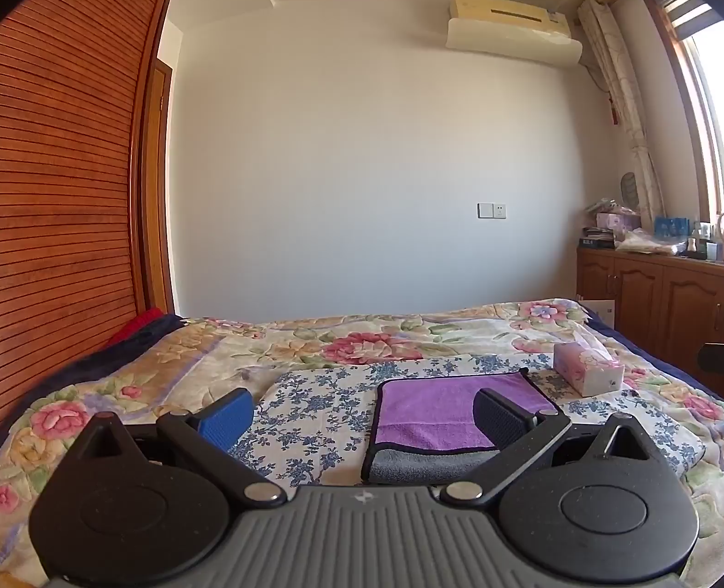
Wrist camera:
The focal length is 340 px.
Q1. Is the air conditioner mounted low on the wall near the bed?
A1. No, the air conditioner is mounted high up on the wall, near the ceiling.

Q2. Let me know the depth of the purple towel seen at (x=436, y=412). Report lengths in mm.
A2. It's about 485 mm away.

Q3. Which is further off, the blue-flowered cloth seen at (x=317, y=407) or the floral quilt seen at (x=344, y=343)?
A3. Probably the floral quilt.

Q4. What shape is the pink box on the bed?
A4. A rectangular box

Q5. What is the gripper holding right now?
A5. The gripper isn't holding anything; its jaws are open and empty.

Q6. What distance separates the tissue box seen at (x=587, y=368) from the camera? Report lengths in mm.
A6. The camera is 468 mm from the tissue box seen at (x=587, y=368).

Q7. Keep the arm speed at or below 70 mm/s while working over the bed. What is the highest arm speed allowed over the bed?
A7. 70 mm/s

